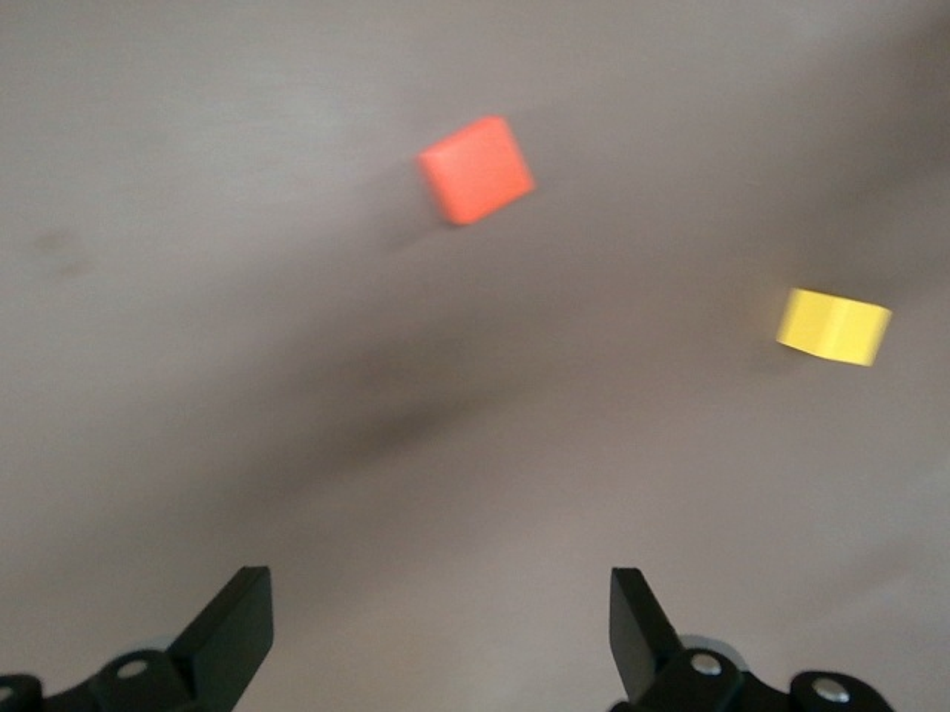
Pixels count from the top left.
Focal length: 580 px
Measured across, the orange cube comes to 0.059 metres.
The orange cube sits 0.350 metres from the camera.
